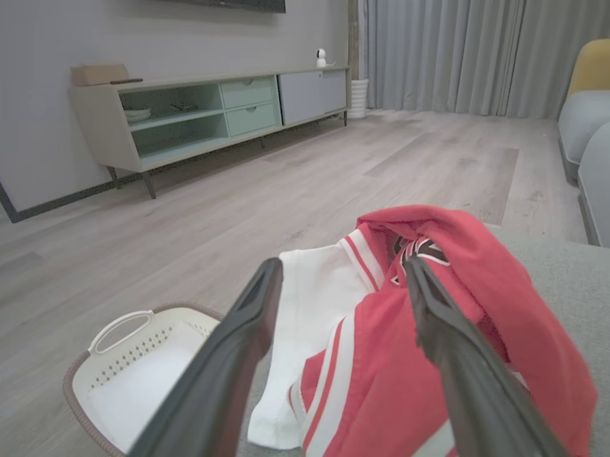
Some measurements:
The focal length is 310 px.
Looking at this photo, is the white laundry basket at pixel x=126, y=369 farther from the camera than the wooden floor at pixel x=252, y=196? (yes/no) No.
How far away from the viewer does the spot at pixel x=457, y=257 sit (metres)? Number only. 0.14
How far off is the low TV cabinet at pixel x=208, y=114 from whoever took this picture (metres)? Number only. 1.77
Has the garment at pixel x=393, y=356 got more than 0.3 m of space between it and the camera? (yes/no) No.
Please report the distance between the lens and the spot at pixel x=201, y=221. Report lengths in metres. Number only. 1.34
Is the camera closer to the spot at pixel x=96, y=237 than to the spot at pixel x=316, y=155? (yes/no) Yes.
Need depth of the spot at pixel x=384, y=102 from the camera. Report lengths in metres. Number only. 3.69
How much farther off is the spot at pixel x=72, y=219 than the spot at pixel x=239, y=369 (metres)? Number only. 1.38
